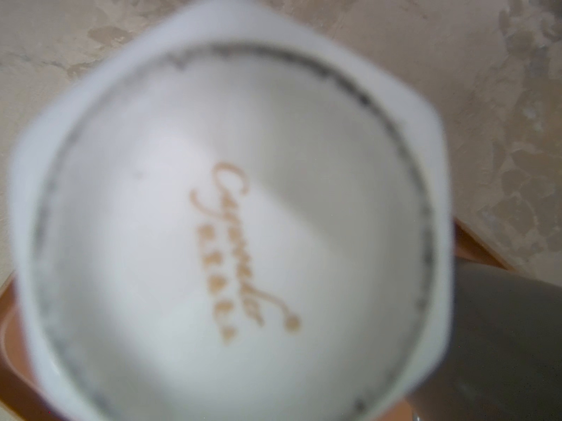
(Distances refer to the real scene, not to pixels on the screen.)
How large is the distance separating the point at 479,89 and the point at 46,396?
0.356 meters

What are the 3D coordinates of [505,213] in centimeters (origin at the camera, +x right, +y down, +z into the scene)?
(15.3, 0.2, 18.0)

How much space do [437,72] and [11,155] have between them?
11.54 inches

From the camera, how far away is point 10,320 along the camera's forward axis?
14.3 cm

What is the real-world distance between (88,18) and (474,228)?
11.53 inches

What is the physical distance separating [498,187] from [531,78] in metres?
0.072

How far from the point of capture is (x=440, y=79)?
0.170 m

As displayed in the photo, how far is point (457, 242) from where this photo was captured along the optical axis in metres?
0.171

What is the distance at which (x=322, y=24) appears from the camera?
0.160 m

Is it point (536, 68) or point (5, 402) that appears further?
point (536, 68)

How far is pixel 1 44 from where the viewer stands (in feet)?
0.453

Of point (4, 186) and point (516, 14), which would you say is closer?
point (4, 186)

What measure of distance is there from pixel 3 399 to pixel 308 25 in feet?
0.999

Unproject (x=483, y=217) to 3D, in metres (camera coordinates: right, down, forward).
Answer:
(0.138, 0.004, 0.178)

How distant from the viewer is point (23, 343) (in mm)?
145

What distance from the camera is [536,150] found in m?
0.179

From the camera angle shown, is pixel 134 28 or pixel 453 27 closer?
pixel 134 28

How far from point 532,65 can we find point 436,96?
6.7cm

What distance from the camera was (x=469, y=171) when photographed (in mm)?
175

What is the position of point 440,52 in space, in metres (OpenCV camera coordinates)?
(0.106, -0.100, 0.169)

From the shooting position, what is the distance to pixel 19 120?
0.141 m
